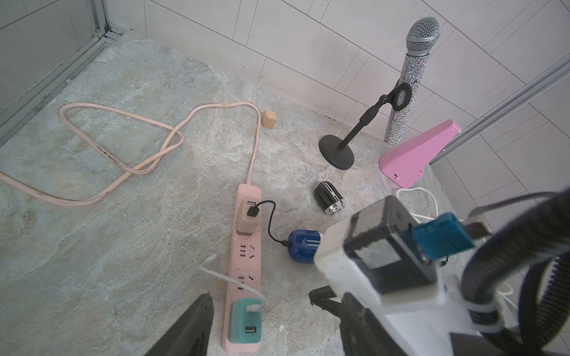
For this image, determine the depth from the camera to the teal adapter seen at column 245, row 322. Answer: 22.7 centimetres
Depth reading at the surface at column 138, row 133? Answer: 33.8 centimetres
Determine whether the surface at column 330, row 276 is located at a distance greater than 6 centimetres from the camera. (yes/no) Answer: Yes
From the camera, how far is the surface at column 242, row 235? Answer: 31.0 centimetres
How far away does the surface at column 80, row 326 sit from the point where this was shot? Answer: 20.4 centimetres
